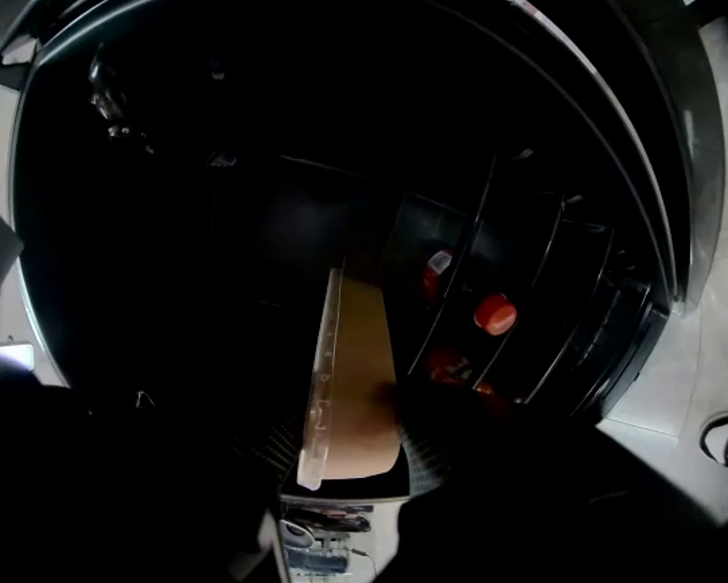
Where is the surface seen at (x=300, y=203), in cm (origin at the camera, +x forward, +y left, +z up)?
(34.9, 11.8, 16.4)

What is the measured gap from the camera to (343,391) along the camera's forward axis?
10.3 centimetres

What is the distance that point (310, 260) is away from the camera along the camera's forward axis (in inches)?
15.75

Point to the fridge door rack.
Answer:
(551, 322)

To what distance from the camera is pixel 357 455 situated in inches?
3.43

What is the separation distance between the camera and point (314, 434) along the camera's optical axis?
8.7 centimetres

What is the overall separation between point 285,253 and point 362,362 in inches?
13.37

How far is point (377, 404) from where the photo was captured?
0.104 metres

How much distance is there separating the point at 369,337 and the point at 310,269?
0.314 metres

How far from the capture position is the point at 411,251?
37.8 centimetres

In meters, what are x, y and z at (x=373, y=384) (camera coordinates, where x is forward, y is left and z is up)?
(0.109, -0.006, -0.052)

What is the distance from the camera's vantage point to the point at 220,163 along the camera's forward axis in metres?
0.203

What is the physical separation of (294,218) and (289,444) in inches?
14.44

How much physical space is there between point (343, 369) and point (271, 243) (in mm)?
353

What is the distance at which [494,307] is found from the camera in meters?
0.153

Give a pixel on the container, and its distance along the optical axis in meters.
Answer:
(353, 383), 0.107 meters
